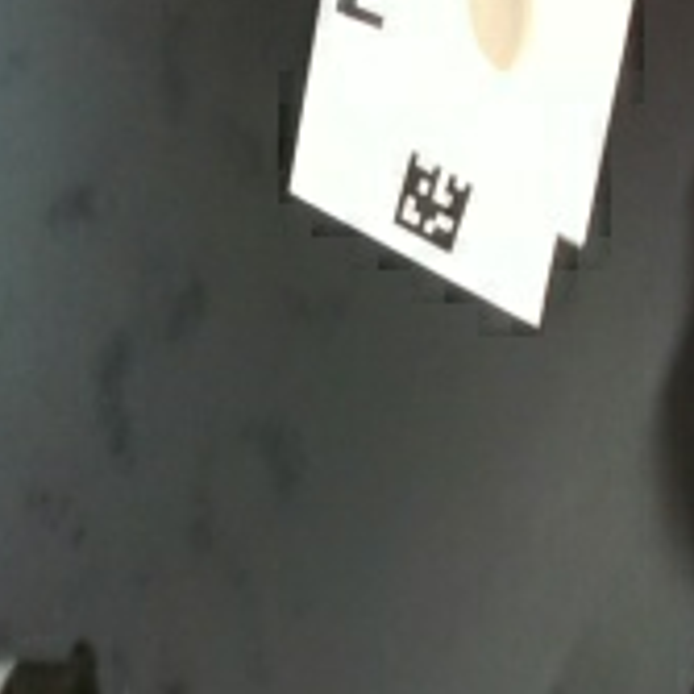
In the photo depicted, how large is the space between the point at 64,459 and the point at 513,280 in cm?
15.0

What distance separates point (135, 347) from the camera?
0.709 feet

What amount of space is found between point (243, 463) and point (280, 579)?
0.087ft

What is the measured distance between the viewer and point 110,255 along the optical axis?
0.699 ft

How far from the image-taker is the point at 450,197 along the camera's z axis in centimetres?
20.2

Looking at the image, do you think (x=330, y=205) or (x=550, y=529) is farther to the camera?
(x=550, y=529)

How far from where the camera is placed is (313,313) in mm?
220

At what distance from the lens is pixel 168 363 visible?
0.713 ft

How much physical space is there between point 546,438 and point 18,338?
0.178m

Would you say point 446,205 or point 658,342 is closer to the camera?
point 446,205

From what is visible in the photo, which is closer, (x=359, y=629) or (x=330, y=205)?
(x=330, y=205)

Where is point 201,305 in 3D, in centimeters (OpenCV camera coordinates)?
(-4.8, -0.8, 21.7)

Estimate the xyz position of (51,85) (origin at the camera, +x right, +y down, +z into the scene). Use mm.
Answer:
(-92, -46, 207)

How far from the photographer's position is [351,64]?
199 mm

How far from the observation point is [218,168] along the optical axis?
213 mm

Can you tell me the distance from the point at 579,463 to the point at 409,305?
0.069m

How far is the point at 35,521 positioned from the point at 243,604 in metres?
0.070

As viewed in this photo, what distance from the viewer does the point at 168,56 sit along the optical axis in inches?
8.24

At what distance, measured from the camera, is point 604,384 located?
0.230m

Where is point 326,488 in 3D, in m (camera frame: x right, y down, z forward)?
(-0.007, 0.027, 0.225)

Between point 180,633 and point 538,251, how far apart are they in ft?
0.458
